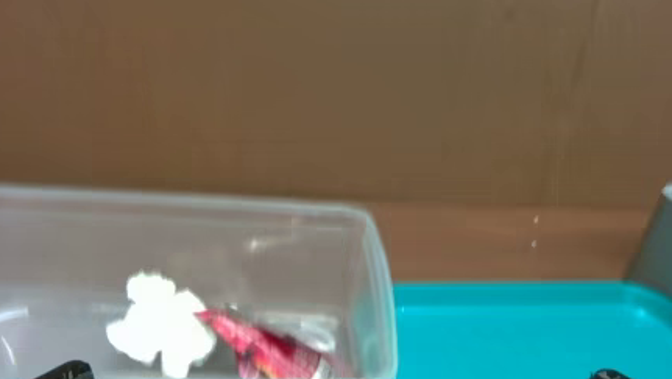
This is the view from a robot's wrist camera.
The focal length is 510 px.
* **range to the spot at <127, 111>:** 58.7 cm
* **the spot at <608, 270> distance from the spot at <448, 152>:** 22.5 cm
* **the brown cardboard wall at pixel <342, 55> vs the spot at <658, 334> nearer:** The spot at <658, 334>
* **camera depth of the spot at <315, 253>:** 38.7 cm
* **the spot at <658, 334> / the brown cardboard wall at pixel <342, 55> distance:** 41.7 cm
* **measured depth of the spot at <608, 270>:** 53.0 cm
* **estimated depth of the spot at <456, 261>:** 52.7 cm
